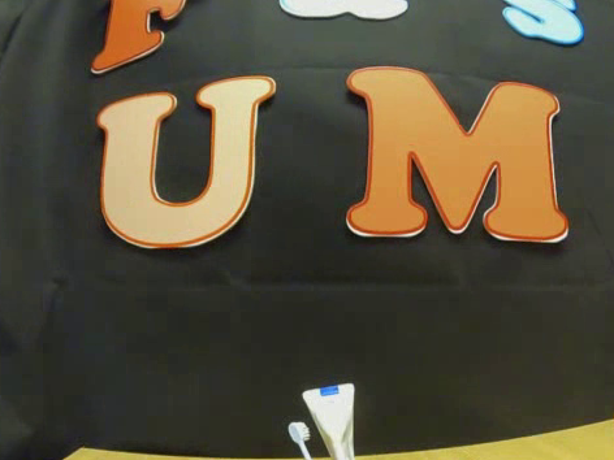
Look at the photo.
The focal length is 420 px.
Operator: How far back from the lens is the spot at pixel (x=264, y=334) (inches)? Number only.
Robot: 24.7
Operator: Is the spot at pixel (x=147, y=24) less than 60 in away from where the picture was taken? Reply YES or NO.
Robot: YES.
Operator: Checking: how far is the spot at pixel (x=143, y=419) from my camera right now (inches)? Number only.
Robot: 24.0
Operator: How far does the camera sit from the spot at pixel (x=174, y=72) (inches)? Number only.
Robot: 27.8
